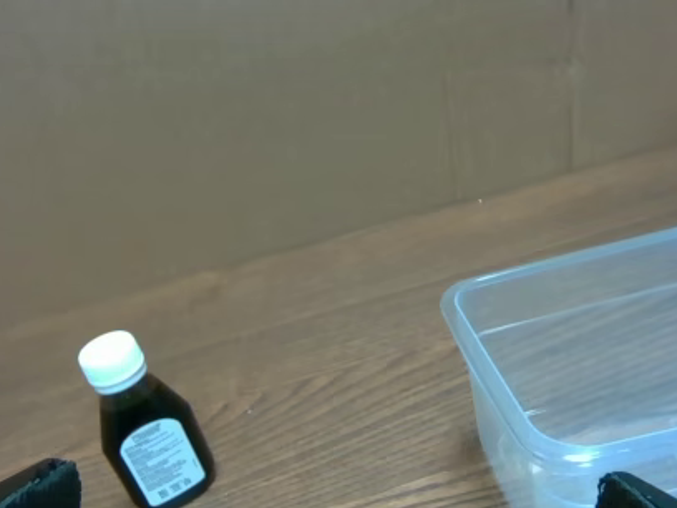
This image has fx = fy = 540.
the white cap seen at (110, 356) how wide
roughly 2.9 cm
Of the two, the white cap seen at (110, 356) and the container seen at (641, 374), which one is farther back?
the container
